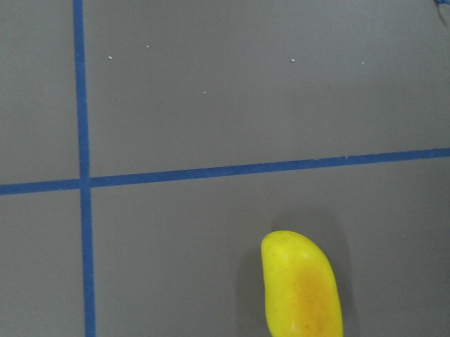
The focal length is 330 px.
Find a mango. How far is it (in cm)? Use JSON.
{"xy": [302, 298], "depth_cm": 28.0}
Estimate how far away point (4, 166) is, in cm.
31.9
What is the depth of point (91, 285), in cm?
31.6
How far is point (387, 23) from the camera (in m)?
0.37
